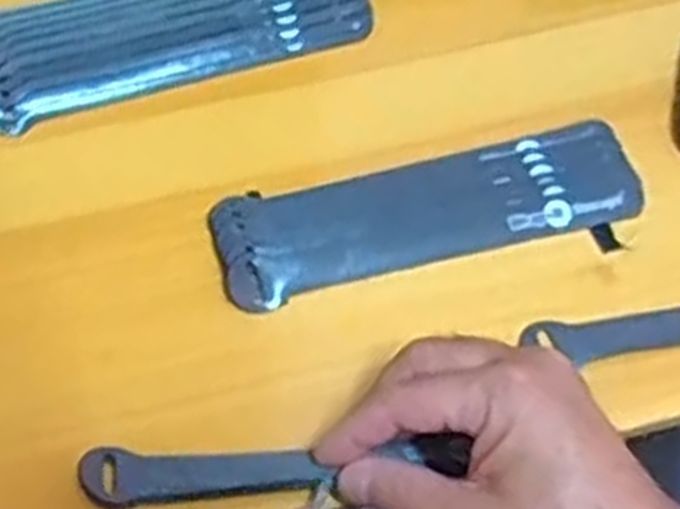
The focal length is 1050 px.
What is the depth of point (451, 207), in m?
0.488
